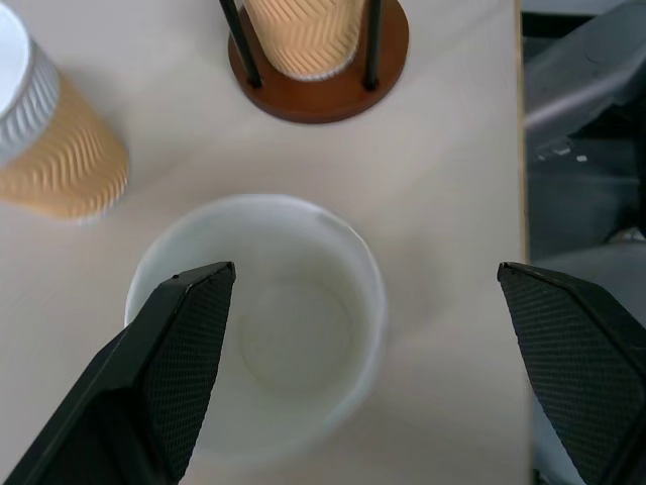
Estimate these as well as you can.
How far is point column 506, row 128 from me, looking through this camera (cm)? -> Roughly 22.6 cm.
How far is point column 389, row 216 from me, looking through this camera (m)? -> I'd say 0.218 m.
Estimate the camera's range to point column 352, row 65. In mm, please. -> Estimated at 234 mm.
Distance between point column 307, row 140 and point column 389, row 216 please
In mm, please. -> Looks like 66 mm.
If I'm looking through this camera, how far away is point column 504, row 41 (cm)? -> It's about 23.8 cm away.
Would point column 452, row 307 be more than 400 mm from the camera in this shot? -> nope
